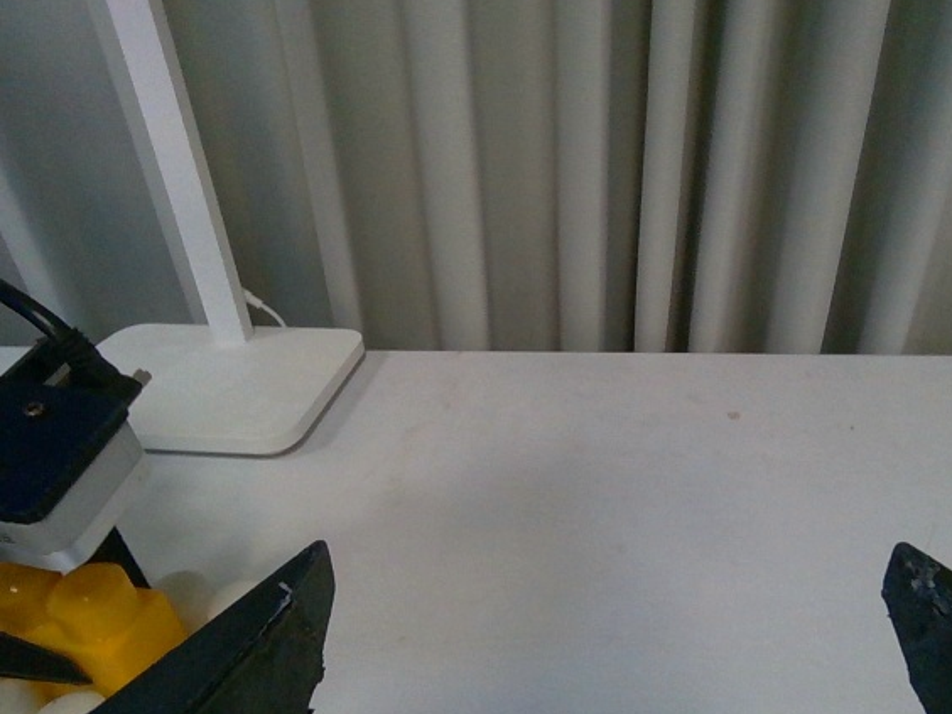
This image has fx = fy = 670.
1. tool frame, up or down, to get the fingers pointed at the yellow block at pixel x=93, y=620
down
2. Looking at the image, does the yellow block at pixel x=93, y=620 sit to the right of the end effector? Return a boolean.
false
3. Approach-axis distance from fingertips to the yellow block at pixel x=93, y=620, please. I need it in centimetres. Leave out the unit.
8.4
